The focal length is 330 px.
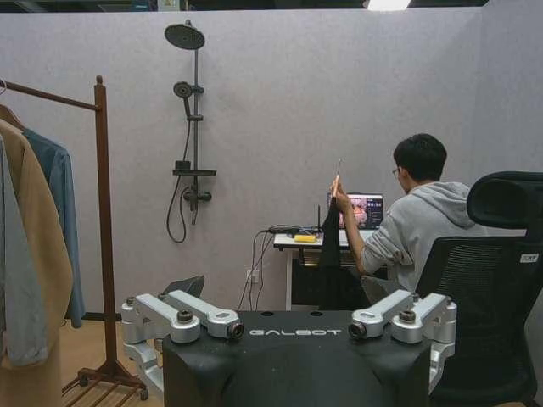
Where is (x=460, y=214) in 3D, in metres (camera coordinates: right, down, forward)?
(0.645, 0.031, 1.118)

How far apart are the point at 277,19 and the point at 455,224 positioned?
1738mm

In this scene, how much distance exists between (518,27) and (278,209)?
1.658 meters

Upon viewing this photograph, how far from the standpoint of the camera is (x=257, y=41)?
2.178 m

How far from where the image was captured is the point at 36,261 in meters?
0.928

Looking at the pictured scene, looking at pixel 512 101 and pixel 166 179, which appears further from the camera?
pixel 166 179

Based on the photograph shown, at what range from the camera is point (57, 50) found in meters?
2.291

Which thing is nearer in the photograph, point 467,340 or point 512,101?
point 467,340

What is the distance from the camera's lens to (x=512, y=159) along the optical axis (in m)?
1.760

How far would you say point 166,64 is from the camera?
223.8cm

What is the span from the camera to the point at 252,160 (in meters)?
2.254

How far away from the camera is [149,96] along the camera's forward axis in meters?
2.267

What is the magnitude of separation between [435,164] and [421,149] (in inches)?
3.10

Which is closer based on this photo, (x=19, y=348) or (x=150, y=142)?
(x=19, y=348)

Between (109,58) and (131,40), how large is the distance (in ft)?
0.645

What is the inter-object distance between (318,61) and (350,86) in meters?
0.264

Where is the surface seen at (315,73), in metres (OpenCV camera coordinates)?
(0.303, -0.866, 2.170)

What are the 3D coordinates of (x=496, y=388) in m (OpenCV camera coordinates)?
(0.725, 0.584, 1.057)

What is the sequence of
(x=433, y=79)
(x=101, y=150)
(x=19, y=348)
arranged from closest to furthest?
(x=19, y=348) → (x=101, y=150) → (x=433, y=79)

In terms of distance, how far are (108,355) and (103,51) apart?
193.9 centimetres

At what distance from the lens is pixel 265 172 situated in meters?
2.256

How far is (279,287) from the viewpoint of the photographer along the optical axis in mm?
2305

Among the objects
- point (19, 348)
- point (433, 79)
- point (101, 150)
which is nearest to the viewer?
point (19, 348)
